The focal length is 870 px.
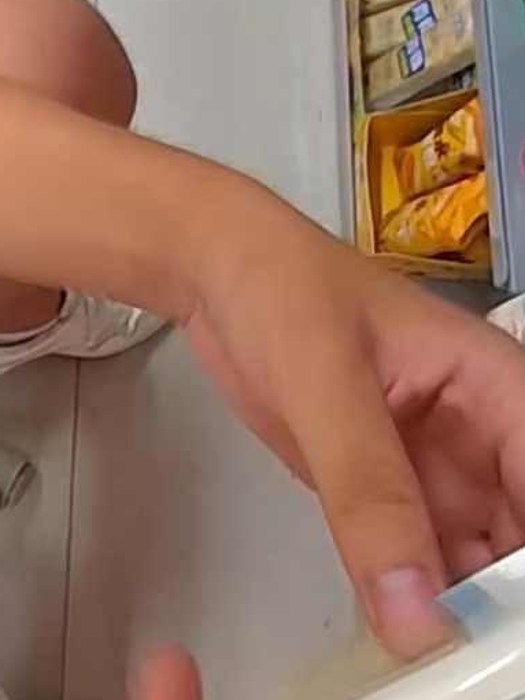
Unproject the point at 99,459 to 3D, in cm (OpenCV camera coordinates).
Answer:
(-16.4, 10.6, 88.2)

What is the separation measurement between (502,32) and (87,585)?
0.610 metres

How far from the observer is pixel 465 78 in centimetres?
76.2

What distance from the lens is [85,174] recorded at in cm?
26.1

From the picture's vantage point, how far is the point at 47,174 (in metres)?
0.262

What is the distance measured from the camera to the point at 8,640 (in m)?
0.843

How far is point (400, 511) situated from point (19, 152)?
0.160 m

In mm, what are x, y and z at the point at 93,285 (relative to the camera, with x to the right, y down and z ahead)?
(-55, -22, 280)

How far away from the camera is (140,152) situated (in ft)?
0.869

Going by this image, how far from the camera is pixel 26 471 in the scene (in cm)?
86.2

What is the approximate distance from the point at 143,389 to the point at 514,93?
1.528 feet

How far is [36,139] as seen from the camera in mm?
265

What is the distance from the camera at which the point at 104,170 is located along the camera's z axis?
26.1cm

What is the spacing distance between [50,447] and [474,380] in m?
0.727

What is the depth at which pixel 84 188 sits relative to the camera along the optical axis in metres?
0.260

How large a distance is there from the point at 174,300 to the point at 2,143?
0.074m

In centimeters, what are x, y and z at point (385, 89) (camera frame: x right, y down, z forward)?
(11.8, -25.0, 81.1)
